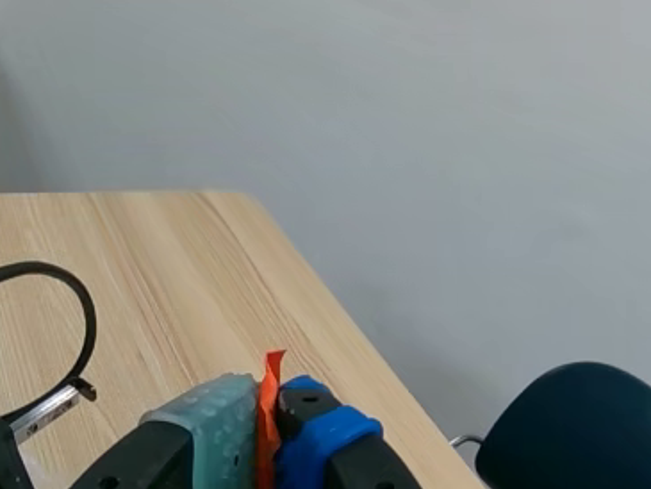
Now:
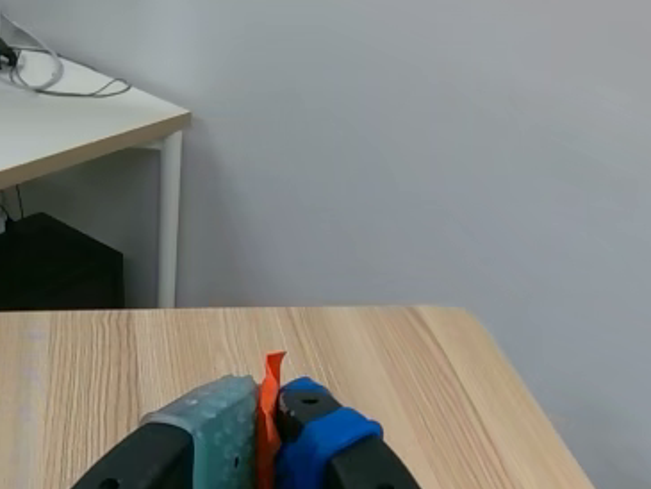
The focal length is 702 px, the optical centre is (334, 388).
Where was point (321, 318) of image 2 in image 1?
[119, 201]
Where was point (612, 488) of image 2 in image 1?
[389, 353]
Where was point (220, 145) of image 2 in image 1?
[10, 61]
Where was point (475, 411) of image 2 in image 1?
[253, 266]
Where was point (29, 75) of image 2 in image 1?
out of view
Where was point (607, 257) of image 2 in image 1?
[363, 152]
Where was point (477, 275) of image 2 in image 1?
[260, 175]
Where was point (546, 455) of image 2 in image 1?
[311, 295]
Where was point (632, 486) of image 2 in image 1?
[403, 350]
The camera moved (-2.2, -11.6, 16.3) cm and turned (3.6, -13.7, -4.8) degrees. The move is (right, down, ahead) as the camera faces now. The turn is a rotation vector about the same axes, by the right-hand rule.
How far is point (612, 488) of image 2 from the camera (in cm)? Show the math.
In image 1: (389, 353)
Lens distortion: small
With the camera's turn undone = (389, 353) rotated by (-3.6, 13.7, 4.8) degrees = (565, 409)
Shift in y = 409 − 488 = -79 px
Pixels from centre = 409 − 388 = 21 px
Depth = (focal length × move down − pixels from centre × move ahead) / shift = (702 × (-11.6) − 21 × 16.3) / (-79) = (-8143.2 − 342.3) / (-79) = -8485.5 / (-79) = 107.4 cm
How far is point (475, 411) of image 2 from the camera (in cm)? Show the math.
In image 1: (253, 266)
Lens distortion: small
With the camera's turn undone = (253, 266) rotated by (-3.6, 13.7, 4.8) degrees = (430, 312)
Shift in y = 312 − 411 = -99 px
Pixels from centre = 312 − 388 = -76 px
Depth = (focal length × move down − pixels from centre × move ahead) / shift = (702 × (-11.6) − (-76) × 16.3) / (-99) = (-8143.2 − (-1238.8)) / (-99) = -6904.4 / (-99) = 69.7 cm
